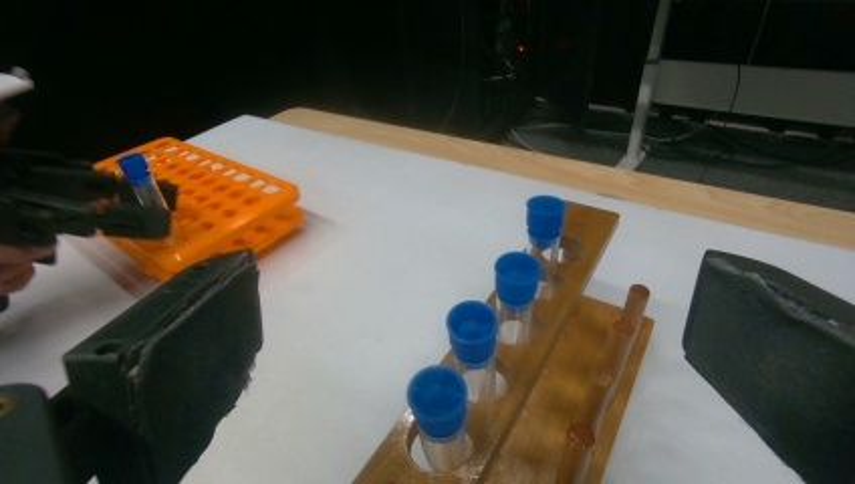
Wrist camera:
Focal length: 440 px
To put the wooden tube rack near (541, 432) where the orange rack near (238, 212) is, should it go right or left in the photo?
left
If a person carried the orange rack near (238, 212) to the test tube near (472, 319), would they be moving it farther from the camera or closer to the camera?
closer
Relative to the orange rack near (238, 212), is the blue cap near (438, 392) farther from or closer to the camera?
closer
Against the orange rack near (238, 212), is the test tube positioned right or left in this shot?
right
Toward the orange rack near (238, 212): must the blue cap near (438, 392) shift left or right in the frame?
left
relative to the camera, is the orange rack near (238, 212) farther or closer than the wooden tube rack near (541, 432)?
farther
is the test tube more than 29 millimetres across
no
